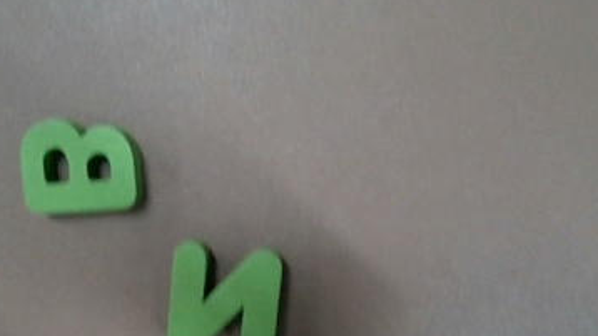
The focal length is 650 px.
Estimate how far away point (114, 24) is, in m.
0.174
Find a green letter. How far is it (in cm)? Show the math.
Position in the image: (199, 313)
Edges: (170, 297), (278, 309)
Size in the image = √((278 - 170)² + (309 - 297)²) = 109 px
Actual size ≈ 2.9 cm
Distance = focal length × actual size / size in the image = 650 × 2.9 / 109 = 17.3 cm
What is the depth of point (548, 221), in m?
0.175
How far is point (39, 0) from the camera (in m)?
0.175
